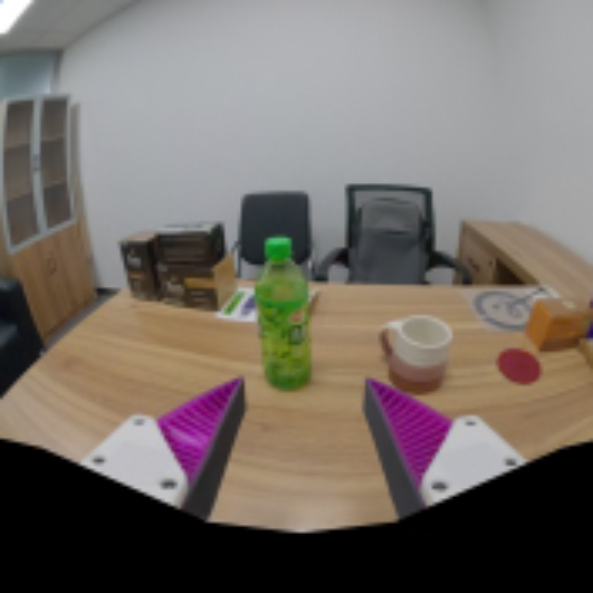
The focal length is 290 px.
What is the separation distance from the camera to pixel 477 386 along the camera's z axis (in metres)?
0.40

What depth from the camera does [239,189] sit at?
5.808 ft

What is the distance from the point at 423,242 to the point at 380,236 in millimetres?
231

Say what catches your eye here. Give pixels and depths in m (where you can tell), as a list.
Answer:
- wooden table [303, 464]: 0.334 m
- red round coaster [520, 370]: 0.408 m
- white dish [507, 309]: 0.570 m
- short beige cup [420, 346]: 0.381 m
- cabinet [41, 189]
- green bottle [283, 313]: 0.391 m

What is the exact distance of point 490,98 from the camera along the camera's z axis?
118.5cm

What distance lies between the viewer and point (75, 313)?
2183 mm

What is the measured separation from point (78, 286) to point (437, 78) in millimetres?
3324

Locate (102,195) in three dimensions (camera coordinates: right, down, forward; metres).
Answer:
(-1.669, -0.804, 1.975)

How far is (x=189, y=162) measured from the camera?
1.75 metres

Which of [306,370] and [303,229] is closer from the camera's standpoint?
[306,370]

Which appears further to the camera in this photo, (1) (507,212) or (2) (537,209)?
(1) (507,212)

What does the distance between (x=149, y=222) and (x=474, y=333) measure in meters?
2.19

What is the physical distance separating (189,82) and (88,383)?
195.6 cm

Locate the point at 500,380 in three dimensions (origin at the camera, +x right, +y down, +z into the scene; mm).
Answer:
(352, 157, 401)

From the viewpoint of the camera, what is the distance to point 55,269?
6.214 feet

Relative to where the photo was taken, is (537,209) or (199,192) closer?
(537,209)

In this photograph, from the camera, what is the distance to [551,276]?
69.2 cm

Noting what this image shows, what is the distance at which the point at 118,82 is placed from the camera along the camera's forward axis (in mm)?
1520
